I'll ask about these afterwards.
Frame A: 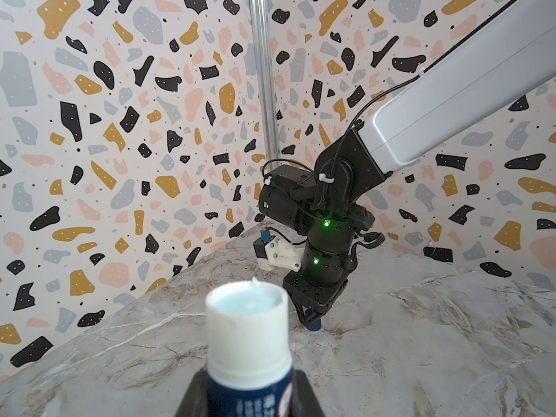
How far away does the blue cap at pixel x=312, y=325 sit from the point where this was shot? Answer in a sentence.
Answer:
The distance between the lens and the blue cap at pixel x=312, y=325 is 44.9 cm.
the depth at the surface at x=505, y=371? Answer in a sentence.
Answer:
The surface at x=505, y=371 lies at roughly 37.6 cm from the camera.
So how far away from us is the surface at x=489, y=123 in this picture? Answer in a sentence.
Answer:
The surface at x=489, y=123 appears at a camera distance of 54.9 cm.
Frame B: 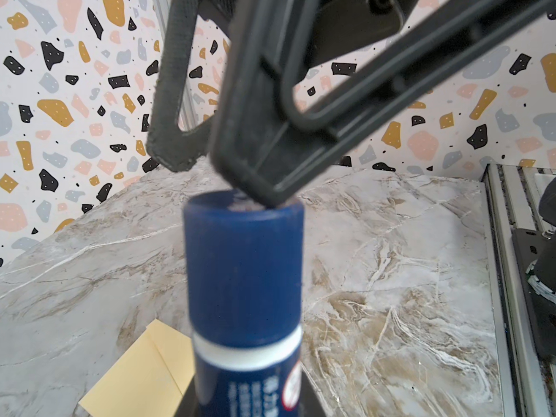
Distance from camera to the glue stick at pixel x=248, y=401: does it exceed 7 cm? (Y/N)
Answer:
N
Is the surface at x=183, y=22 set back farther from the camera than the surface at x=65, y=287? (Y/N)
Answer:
N
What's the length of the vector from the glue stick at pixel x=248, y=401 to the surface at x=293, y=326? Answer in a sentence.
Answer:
distance from the glue stick at pixel x=248, y=401 to the surface at x=293, y=326 is roughly 1.7 cm
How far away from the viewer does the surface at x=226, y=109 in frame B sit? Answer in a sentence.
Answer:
The range from the camera to the surface at x=226, y=109 in frame B is 4.4 cm.
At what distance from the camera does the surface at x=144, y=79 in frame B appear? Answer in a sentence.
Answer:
From where the picture was taken, the surface at x=144, y=79 in frame B is about 69.6 cm away.
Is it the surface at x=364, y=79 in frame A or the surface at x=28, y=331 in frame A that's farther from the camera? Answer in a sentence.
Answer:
Of the surface at x=364, y=79 in frame A and the surface at x=28, y=331 in frame A, the one with the larger depth is the surface at x=364, y=79 in frame A.
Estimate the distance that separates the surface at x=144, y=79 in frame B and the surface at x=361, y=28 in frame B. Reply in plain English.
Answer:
Straight-line distance, the surface at x=144, y=79 in frame B to the surface at x=361, y=28 in frame B: 73.2 cm.
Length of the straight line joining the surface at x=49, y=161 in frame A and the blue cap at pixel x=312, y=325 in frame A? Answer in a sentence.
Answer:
The 3D distance between the surface at x=49, y=161 in frame A and the blue cap at pixel x=312, y=325 in frame A comes to 50.0 cm.
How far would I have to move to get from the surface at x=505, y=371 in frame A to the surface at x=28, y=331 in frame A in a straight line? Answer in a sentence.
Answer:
The surface at x=505, y=371 in frame A and the surface at x=28, y=331 in frame A sit about 72.7 cm from each other.
